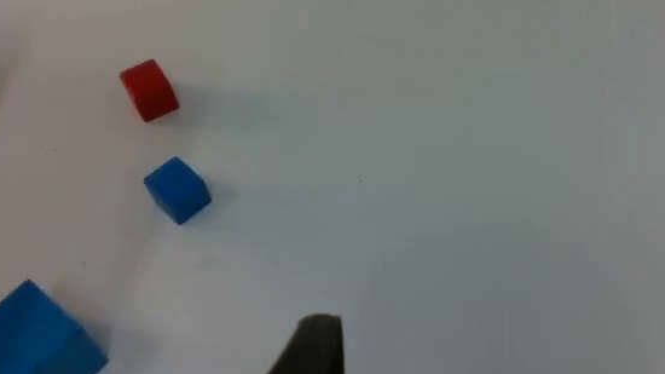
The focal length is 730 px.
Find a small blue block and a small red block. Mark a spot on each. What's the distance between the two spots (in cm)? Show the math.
Small blue block: at (175, 187), depth: about 48.5 cm
Small red block: at (146, 84), depth: about 53.8 cm
Gap in the image plane: about 8.1 cm
Depth gap = 53.8 - 48.5 = 5.3 cm
Distance = sqrt(gap in the image plane^2 + depth gap^2) = sqrt(8.1^2 + 5.3^2) = 9.7 cm
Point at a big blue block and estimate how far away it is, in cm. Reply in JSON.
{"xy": [44, 357], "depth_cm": 39.3}
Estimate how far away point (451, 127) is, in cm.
54.8
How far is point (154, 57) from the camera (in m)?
0.597
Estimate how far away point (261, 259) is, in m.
0.482
